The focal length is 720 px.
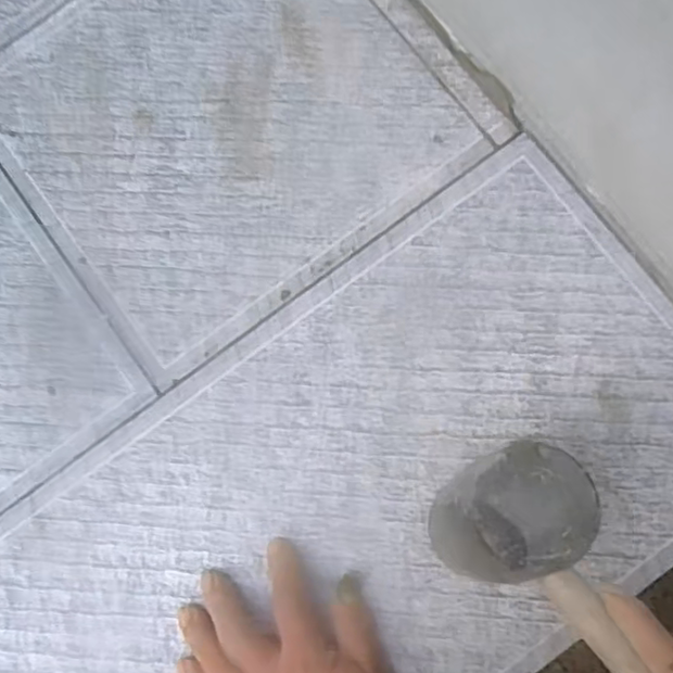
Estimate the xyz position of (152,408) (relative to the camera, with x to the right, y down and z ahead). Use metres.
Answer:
(-0.131, 0.053, 0.517)

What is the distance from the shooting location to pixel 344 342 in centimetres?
51.3

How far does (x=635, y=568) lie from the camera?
0.457 m

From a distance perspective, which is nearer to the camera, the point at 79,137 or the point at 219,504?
the point at 219,504

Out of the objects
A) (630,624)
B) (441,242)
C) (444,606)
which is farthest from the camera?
(441,242)

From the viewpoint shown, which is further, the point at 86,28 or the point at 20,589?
the point at 86,28

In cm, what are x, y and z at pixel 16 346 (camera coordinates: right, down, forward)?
(-23.6, 0.9, 54.2)

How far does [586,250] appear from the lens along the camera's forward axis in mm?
509

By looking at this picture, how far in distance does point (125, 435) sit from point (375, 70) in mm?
327

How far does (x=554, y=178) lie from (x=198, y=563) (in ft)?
1.221

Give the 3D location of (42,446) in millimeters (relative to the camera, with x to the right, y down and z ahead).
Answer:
(-212, 81, 524)

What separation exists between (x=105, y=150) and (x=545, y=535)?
42.4 cm

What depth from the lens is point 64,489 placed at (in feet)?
1.691

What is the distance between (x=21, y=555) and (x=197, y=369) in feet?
0.592

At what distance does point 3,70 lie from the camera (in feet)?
1.912

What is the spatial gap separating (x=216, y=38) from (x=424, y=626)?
46.0 cm

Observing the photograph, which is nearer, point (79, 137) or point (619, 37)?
point (619, 37)

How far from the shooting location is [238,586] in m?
0.479

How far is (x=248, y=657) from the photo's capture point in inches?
17.74

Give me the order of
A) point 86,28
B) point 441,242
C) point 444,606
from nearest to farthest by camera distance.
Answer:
point 444,606
point 441,242
point 86,28

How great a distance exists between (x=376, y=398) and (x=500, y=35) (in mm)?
261

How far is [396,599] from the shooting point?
467mm

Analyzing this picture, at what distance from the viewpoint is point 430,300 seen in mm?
513
